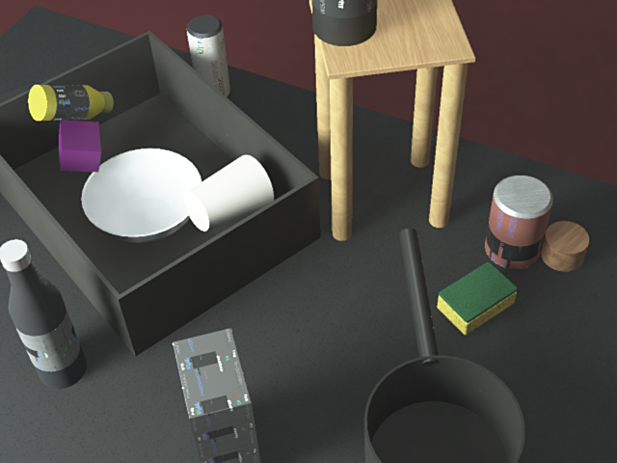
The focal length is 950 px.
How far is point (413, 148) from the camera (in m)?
1.37
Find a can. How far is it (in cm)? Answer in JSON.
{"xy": [518, 221], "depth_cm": 118.2}
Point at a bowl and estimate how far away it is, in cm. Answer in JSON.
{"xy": [140, 195], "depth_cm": 135.6}
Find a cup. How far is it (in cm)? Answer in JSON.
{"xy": [229, 194], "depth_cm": 122.7}
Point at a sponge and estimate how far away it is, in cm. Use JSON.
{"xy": [476, 297], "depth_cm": 119.0}
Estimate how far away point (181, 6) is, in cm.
298.2
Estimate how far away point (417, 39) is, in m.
1.11
